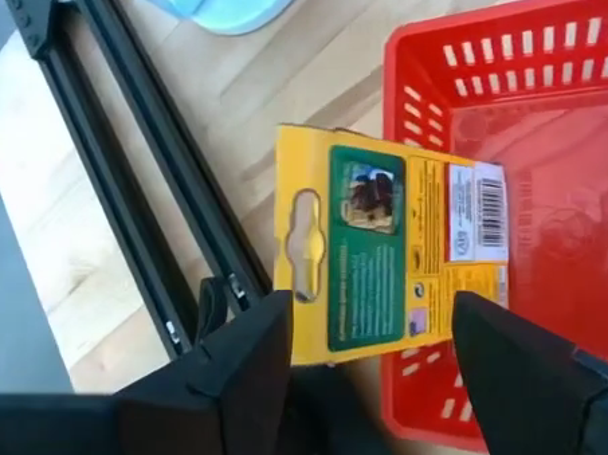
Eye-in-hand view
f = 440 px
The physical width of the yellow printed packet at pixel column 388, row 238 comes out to 6.9 cm.
